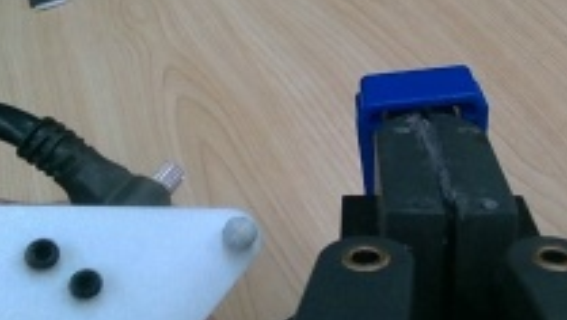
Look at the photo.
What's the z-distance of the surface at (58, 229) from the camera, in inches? 3.4
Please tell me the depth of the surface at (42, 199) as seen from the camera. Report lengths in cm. 29.2
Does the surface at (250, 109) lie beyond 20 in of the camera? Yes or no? no
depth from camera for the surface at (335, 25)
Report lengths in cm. 34.9
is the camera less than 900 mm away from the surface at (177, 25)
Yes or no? yes
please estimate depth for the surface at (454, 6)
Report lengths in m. 0.346
